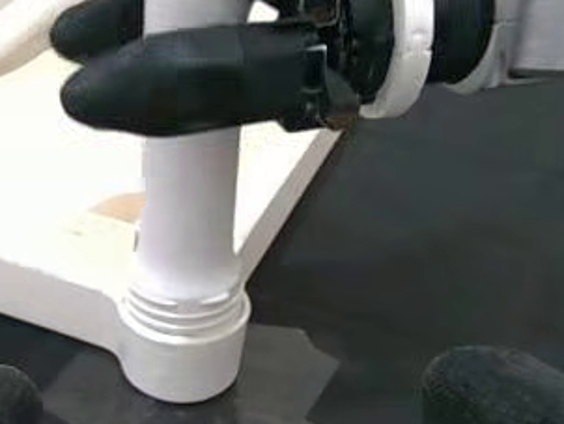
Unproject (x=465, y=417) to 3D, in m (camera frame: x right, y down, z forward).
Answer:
(0.021, 0.024, 0.090)

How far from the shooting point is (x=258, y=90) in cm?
22.5

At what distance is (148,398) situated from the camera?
0.315 metres

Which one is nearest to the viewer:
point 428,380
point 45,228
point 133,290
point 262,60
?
point 428,380

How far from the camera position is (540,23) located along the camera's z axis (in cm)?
26.8

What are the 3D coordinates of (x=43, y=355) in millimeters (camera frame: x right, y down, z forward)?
(-107, 64, 329)

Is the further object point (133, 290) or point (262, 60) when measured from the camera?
point (133, 290)

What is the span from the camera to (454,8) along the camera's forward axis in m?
0.264

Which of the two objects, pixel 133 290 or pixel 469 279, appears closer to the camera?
pixel 133 290

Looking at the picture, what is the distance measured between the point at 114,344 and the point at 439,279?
0.186 meters

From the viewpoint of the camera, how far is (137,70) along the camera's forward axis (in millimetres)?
215

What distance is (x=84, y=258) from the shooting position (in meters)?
0.334

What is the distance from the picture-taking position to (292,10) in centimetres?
24.1

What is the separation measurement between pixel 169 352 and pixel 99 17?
0.413 ft

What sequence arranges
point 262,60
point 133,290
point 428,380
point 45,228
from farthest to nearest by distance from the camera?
point 45,228 > point 133,290 > point 262,60 > point 428,380

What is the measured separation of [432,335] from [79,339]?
6.69 inches

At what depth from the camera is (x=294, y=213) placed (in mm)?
464

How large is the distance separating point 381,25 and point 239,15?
1.73 inches

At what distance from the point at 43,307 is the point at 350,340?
5.70 inches

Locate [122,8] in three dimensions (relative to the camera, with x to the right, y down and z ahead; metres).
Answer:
(-0.057, -0.072, 0.273)

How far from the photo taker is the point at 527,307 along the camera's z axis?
0.409 m

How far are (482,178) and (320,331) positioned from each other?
0.703 feet

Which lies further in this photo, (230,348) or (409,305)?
(409,305)
